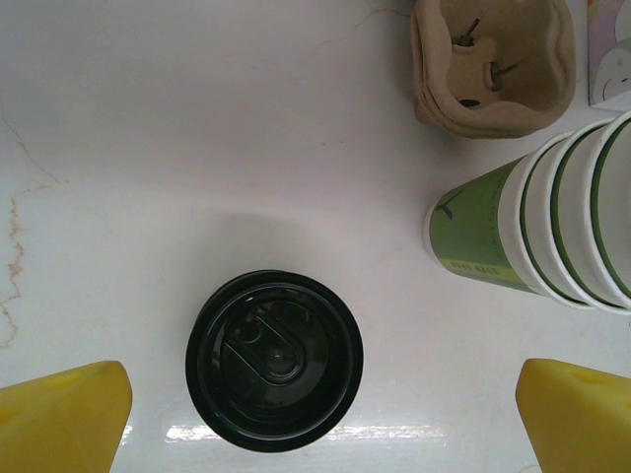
Measured from the camera, the black lid at (x=274, y=360) is 21.5 cm away.
The camera's distance to the tabletop at (x=148, y=118) comes out to 24.3 cm.
The distance between the lens and point (x=175, y=368) is 23.9 cm.
The actual distance between the black lid at (x=274, y=360) and the tabletop at (x=148, y=118) is close to 16.8 cm.
Point (x=42, y=389) sits 7.6 cm from the camera.
Of point (x=460, y=270) and point (x=607, y=383), the one farther from the camera is point (x=460, y=270).
The z-distance from the camera to point (x=249, y=40) is 26.2 cm.
The distance between the lens and point (x=505, y=90) is 27.9 cm.
